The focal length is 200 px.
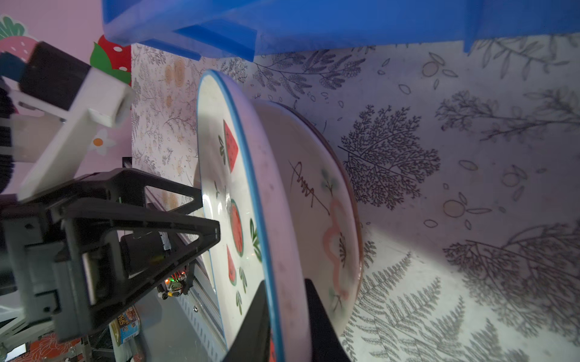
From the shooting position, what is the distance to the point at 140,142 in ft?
1.49

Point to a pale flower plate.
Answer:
(323, 204)

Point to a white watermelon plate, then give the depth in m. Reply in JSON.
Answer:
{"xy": [220, 175], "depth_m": 0.180}

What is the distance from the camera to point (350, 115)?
14.3 cm

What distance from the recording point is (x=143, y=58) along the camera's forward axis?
1.294 ft

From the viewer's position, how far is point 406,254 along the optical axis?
0.13 m

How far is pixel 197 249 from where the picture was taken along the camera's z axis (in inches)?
5.59

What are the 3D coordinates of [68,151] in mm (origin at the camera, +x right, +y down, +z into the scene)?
(-143, -15, 134)

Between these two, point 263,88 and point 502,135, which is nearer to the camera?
point 502,135

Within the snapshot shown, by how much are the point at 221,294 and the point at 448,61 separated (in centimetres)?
24.1

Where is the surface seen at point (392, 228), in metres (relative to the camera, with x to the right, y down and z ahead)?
(0.068, 0.032, 0.131)

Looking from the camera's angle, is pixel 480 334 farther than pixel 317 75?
No

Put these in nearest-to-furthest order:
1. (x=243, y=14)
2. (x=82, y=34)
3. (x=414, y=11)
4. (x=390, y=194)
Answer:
(x=414, y=11) → (x=243, y=14) → (x=390, y=194) → (x=82, y=34)

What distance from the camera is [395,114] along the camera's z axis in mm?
125

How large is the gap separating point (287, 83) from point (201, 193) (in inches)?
5.58

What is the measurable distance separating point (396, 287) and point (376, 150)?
8.5 centimetres

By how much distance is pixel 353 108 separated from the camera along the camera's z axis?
142 mm

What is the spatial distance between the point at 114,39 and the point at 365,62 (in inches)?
7.70

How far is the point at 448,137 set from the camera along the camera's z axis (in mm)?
110
